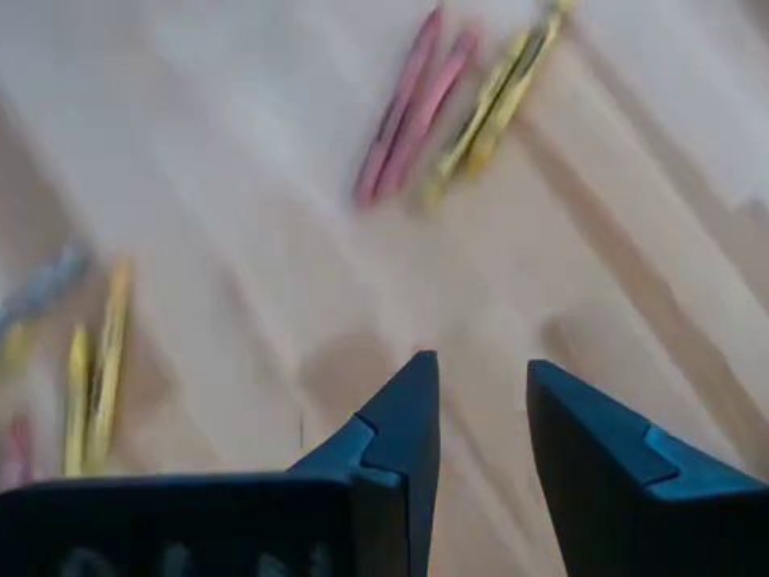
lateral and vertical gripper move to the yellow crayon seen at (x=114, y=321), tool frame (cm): left: 15.2; down: 3.5
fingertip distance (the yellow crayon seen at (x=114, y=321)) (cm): 18.9
